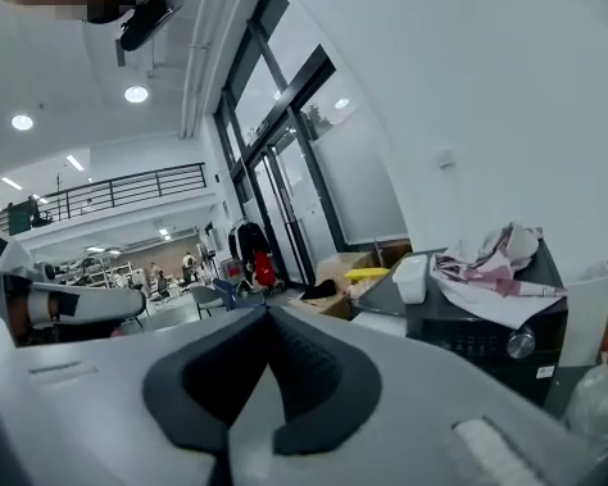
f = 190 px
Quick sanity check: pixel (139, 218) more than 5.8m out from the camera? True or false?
false
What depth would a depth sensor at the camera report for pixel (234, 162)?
3.90m
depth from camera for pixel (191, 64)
2.32m
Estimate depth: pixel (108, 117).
2.58m
